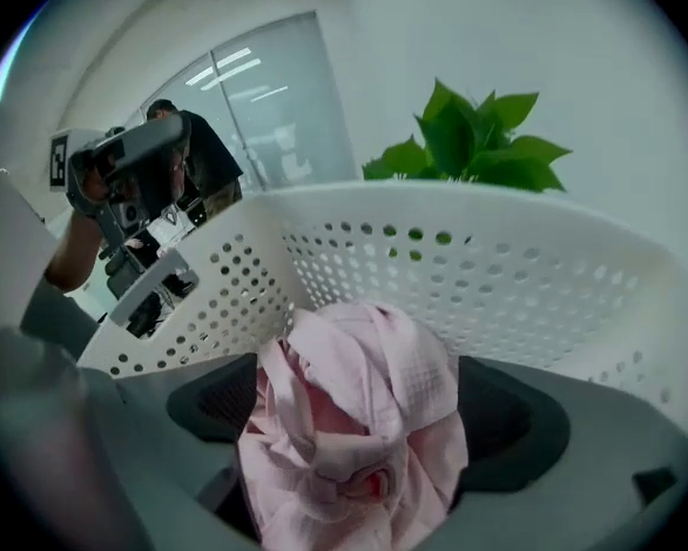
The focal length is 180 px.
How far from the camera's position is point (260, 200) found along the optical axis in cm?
17.2

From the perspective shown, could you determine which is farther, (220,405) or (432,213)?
(432,213)

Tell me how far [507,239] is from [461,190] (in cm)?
4.3

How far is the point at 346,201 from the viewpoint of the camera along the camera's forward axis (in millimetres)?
126

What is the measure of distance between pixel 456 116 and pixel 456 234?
15.7 centimetres

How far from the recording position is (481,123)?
124 millimetres

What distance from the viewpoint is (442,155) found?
168mm

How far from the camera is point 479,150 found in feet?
0.458

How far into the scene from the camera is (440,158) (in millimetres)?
170

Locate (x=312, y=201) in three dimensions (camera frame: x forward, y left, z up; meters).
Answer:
(0.144, 0.027, 0.063)

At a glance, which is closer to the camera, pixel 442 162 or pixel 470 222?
pixel 470 222

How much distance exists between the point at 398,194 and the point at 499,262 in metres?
0.083

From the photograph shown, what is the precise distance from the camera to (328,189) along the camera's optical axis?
0.426ft

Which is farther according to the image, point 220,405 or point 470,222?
point 470,222

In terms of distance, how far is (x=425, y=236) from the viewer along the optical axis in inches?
4.48

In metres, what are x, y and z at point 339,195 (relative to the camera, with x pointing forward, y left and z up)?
(0.127, 0.003, 0.061)

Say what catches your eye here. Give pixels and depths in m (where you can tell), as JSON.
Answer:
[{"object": "basket wall", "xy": [501, 273], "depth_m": 0.098}, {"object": "bunched pink cloth", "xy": [361, 438]}]

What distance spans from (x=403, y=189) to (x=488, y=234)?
0.201ft
